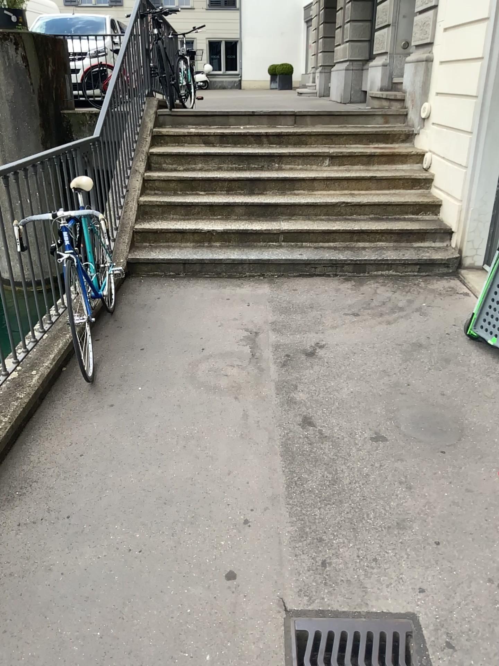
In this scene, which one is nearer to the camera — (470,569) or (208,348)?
(470,569)

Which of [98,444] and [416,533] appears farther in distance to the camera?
[98,444]

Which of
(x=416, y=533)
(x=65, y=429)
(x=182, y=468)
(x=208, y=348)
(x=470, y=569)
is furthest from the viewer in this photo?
(x=208, y=348)

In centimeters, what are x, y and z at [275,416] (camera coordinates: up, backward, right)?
(-45, -277, 14)

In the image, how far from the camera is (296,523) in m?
2.11

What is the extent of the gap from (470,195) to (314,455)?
2.98m

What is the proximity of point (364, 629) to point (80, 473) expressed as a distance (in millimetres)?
1276

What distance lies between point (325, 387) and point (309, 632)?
1.43 m

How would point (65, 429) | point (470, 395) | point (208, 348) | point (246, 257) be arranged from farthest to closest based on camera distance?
point (246, 257) > point (208, 348) > point (470, 395) > point (65, 429)

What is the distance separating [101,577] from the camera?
73.7 inches

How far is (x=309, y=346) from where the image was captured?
3.47 meters

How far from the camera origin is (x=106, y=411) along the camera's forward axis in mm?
2795

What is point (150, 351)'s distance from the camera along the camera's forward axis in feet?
11.3

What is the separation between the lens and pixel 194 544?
6.60 feet

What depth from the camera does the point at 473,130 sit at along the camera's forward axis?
438cm

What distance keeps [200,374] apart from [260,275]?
1.71 m

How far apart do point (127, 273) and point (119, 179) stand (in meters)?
0.79

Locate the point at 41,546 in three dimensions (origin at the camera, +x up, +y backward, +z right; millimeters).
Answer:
(-793, -1989, -744)

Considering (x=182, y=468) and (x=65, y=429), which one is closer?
(x=182, y=468)

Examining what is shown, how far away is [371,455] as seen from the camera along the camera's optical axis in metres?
2.47

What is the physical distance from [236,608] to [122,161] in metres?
3.83

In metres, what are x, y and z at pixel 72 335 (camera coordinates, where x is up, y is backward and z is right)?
(-0.06, -3.27, -1.04)

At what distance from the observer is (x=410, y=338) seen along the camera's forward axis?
3.54m
